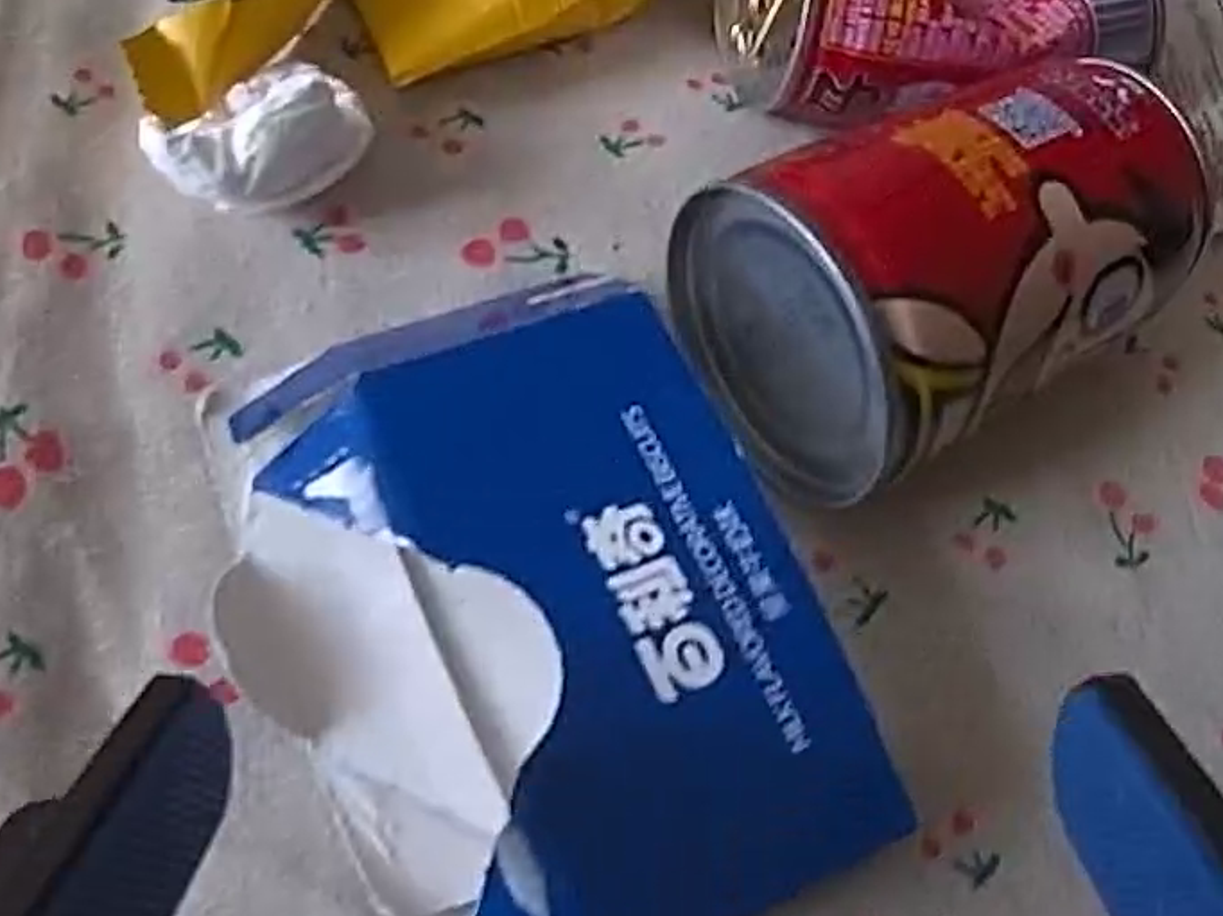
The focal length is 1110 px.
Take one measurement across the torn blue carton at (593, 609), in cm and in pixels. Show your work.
Physical size ≈ 7.2 cm
Edge pixels: (312, 754), (774, 516)
Size in the image = √((774 − 312)² + (754 − 516)²) = 520 px
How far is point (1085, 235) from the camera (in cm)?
15.3
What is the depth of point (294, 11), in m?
0.192
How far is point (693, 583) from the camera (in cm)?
14.4
